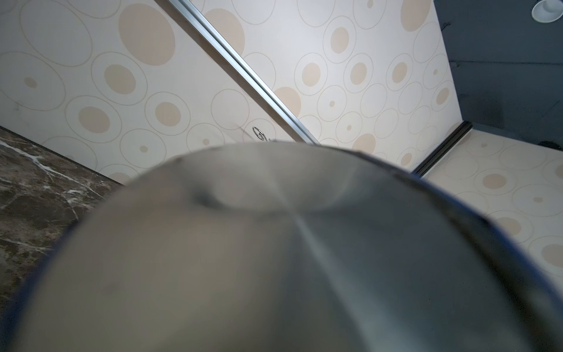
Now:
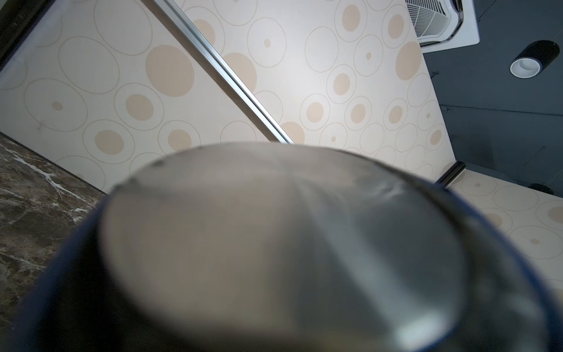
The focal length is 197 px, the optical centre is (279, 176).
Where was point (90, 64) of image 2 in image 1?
[57, 32]
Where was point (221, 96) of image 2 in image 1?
[207, 62]
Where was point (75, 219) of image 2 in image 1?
[69, 201]
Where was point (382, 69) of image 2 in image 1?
[385, 19]
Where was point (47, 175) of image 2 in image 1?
[34, 158]
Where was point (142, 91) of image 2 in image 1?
[119, 60]
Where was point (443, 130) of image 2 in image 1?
[451, 87]
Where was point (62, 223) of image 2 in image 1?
[56, 205]
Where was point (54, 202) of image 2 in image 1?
[46, 185]
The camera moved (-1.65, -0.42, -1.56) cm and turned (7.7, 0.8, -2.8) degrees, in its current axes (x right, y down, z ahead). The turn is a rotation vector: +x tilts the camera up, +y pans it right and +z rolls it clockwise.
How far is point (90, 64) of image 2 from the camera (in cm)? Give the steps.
Match in image 1: (57, 32)
Lens distortion: small, but non-square pixels can throw off triangulation
Depth ≈ 42.5 cm
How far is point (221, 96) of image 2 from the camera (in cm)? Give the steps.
Match in image 1: (207, 62)
Lens distortion: small, but non-square pixels can throw off triangulation
Depth ≈ 52.3 cm
